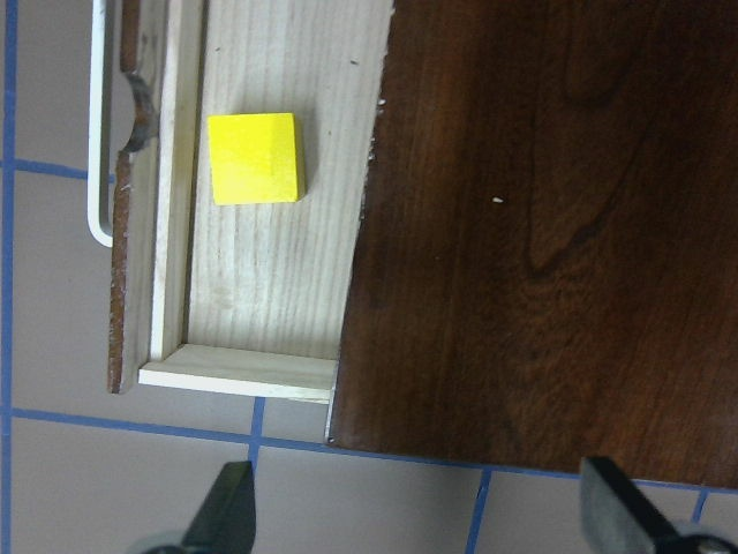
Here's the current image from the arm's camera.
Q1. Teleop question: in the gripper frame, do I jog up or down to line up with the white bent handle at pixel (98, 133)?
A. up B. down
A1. A. up

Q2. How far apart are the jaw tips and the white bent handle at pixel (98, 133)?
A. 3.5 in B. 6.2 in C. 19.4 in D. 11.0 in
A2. D. 11.0 in

